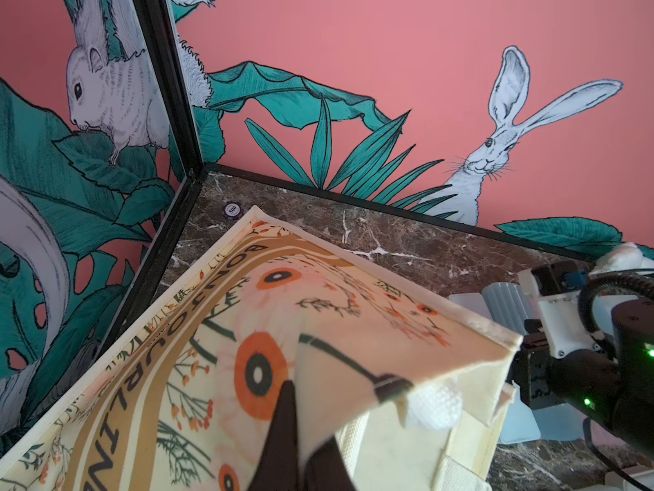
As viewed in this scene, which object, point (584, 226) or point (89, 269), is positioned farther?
point (584, 226)

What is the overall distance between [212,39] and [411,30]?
27.1 cm

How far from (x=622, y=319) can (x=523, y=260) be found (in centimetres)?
35.7

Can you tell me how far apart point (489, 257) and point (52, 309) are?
0.693 meters

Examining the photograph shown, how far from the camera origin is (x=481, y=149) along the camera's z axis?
1.584ft

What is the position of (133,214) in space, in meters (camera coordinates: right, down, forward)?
(-0.307, -0.046, 0.404)

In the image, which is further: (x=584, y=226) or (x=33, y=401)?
(x=584, y=226)

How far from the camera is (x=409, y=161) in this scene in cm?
51.5

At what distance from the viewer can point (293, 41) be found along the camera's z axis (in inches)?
14.50

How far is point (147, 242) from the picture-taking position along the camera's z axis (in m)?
0.468

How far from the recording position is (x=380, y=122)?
45.7 centimetres

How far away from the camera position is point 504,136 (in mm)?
462

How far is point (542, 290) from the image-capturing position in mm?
334

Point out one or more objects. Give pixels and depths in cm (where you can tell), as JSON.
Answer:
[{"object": "canvas bag", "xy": [152, 365]}, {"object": "poker chip", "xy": [233, 209], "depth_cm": 49.9}, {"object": "table", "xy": [394, 243], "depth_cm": 54.2}]

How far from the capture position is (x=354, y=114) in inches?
17.69

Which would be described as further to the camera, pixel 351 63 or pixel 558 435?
pixel 558 435

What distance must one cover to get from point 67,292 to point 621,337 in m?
0.562

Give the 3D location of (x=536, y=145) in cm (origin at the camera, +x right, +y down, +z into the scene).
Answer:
(32.9, -15.1, 47.0)
